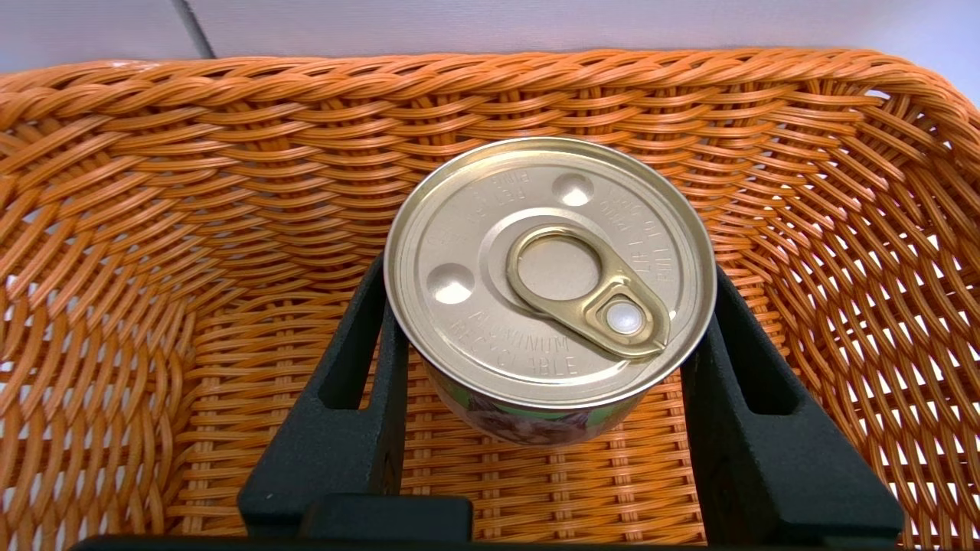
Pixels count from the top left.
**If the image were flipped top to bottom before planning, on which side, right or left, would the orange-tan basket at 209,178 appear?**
left

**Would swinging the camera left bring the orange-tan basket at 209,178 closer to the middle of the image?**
yes

